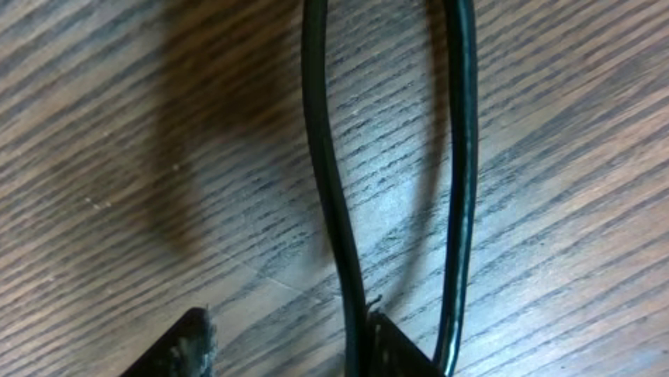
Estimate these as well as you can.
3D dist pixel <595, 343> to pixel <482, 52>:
9.7 centimetres
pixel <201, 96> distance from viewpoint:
8.5 centimetres
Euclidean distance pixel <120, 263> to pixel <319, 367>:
6.1 centimetres
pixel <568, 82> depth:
9.6 centimetres
